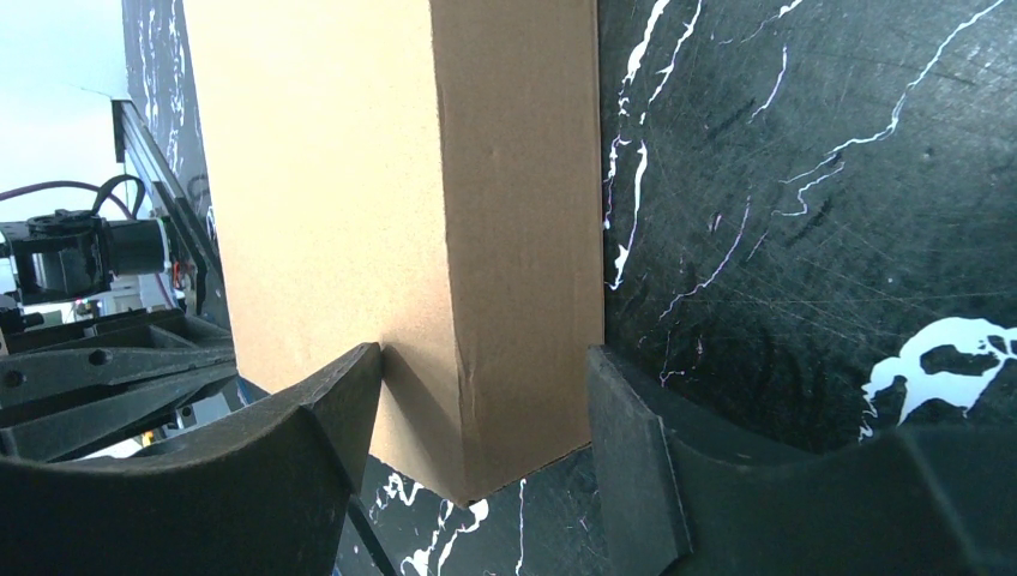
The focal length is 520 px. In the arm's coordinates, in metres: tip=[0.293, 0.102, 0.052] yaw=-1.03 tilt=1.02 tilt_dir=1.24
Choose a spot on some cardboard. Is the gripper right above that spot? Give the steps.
Cardboard: at (401, 126)
Going straight down, the gripper lands at: (482, 354)
Error right in the picture ≈ -0.003 m
Error up in the picture ≈ 0.060 m
Picture right, in the arm's axes = (cos(yaw), sin(yaw)) = (cos(-1.03), sin(-1.03)) = (0.515, -0.857)
Picture up, in the arm's axes = (-sin(yaw), cos(yaw)) = (0.857, 0.515)
Move = error right * picture right + error up * picture up = -0.003 * (0.515, -0.857) + 0.060 * (0.857, 0.515) = (0.050, 0.033) m
Goal = tip + move = (0.293, 0.102) + (0.050, 0.033) = (0.343, 0.135) m
Distance to move = sqrt(0.050^2 + 0.033^2) = 0.060 m
Lined up (within 0.02 m)? 0.060 >= 0.02, so no
